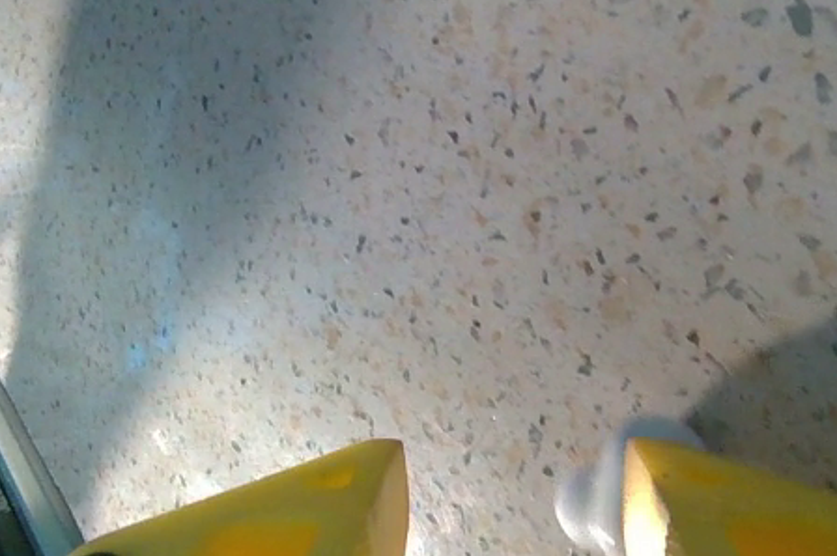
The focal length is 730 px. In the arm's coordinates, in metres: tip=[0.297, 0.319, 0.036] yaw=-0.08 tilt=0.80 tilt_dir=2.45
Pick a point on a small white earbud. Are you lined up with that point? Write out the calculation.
Small white earbud: at (595, 506)
Where the gripper would land if it went straight down: (626, 422)
Error right in the picture ≈ -0.005 m
Error up in the picture ≈ -0.014 m
Picture right, in the arm's axes = (cos(yaw), sin(yaw)) = (cos(-0.08), sin(-0.08)) = (0.997, -0.080)
Picture up, in the arm's axes = (-sin(yaw), cos(yaw)) = (0.080, 0.997)
Move = error right × picture right + error up × picture up = -0.005 × (0.997, -0.080) + (-0.014) × (0.080, 0.997) = (-0.006, -0.014) m
Goal = tip + move = (0.297, 0.319) + (-0.006, -0.014) = (0.291, 0.305) m
Length of the move = √((-0.006)² + (-0.014)²) = 0.015 m
Lined up (within 0.02 m)? 0.015 < 0.02, so yes
